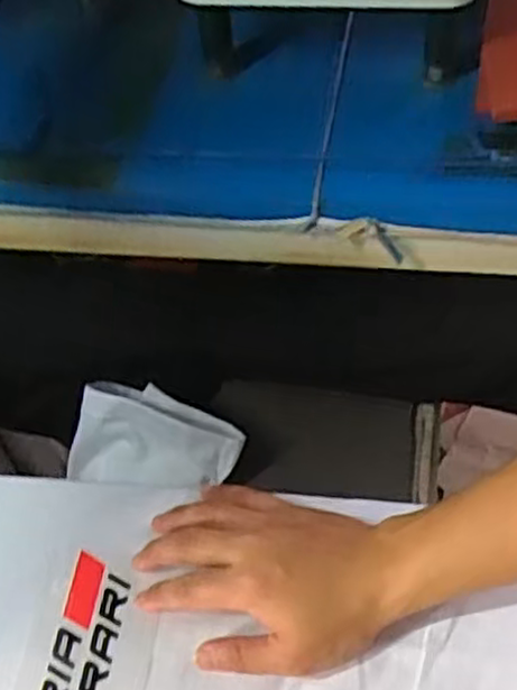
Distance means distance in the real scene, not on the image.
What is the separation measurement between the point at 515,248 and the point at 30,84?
34.6cm

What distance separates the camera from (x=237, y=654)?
422 millimetres

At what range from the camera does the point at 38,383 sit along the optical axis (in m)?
0.699

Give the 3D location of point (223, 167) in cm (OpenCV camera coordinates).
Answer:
(-2.1, -10.7, 54.1)

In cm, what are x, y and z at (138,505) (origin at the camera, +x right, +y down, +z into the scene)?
(-8.0, 10.8, 52.2)

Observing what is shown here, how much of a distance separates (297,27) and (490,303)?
8.53 inches

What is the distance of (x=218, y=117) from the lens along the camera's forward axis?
0.566 meters

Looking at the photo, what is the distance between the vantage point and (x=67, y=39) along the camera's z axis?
0.625 meters

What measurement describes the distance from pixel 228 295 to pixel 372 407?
0.165 m

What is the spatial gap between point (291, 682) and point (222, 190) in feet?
1.008

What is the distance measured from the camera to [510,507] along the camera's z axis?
0.391 metres

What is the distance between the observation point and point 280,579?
426 millimetres

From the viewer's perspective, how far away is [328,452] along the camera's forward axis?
2.204 ft

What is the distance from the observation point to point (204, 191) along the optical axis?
536mm

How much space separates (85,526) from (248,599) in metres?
0.142

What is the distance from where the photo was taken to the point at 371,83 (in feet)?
1.816

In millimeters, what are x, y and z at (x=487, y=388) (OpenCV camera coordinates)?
(182, 36, 630)

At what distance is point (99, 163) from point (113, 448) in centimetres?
21.6
